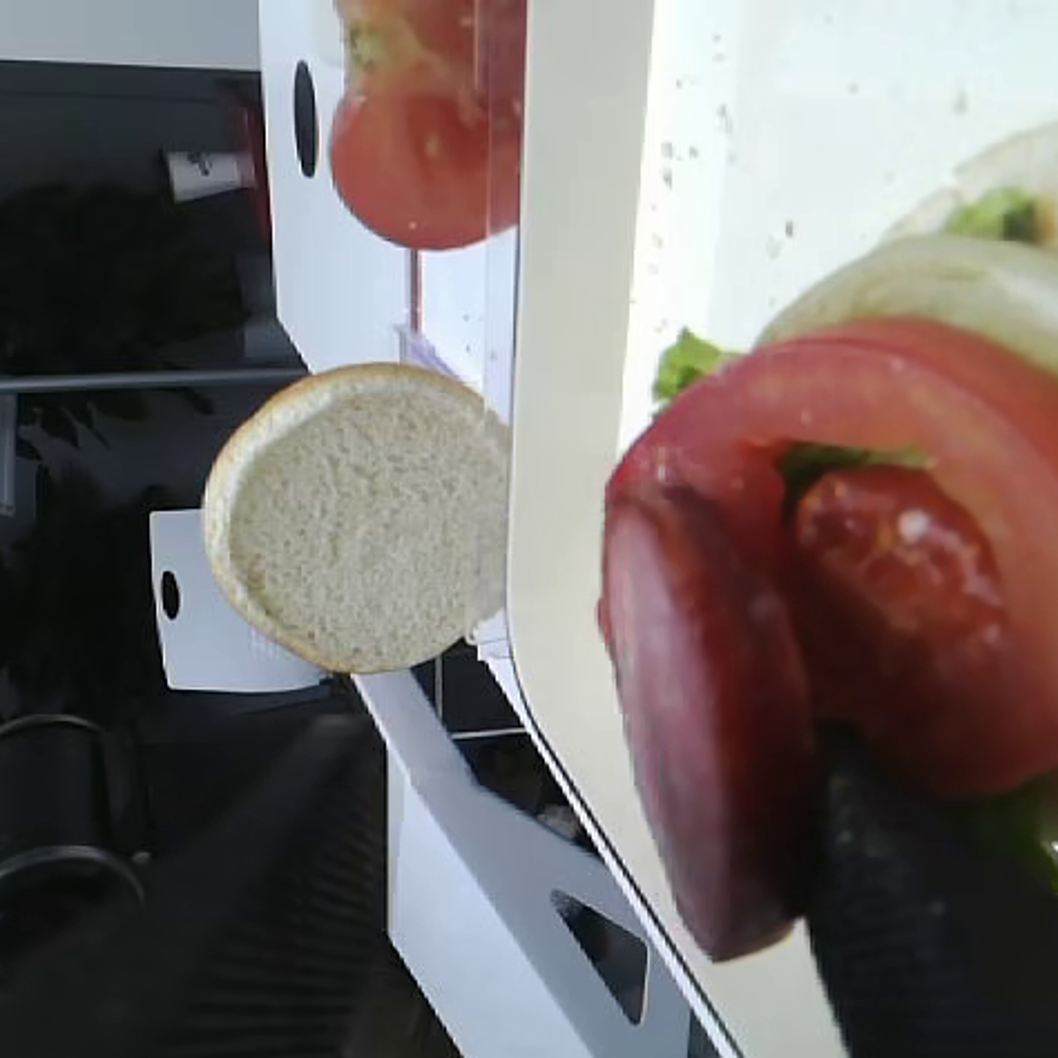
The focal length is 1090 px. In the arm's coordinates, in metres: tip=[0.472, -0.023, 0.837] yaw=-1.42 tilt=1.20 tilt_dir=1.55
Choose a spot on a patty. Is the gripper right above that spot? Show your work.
Patty: at (704, 715)
Where the gripper would land: (1043, 720)
Gap right in the picture ≈ 0.011 m (as if seen from straight overhead; perspective puts the point's pixel left of the landing spot)
Gap up in the picture ≈ 0.013 m
Picture right, in the arm's axes = (cos(yaw), sin(yaw)) = (cos(-1.42), sin(-1.42)) = (0.150, -0.989)
Picture up, in the arm's axes = (-sin(yaw), cos(yaw)) = (0.989, 0.150)
Move = gap right × picture right + gap up × picture up = 0.011 × (0.150, -0.989) + 0.013 × (0.989, 0.150) = (0.015, -0.009) m
Goal = tip + move = (0.472, -0.023) + (0.015, -0.009) = (0.487, -0.032) m
Distance to move = √(0.015² + (-0.009)²) = 0.017 m
Lined up (within 0.02 m)? 0.017 < 0.02, so yes
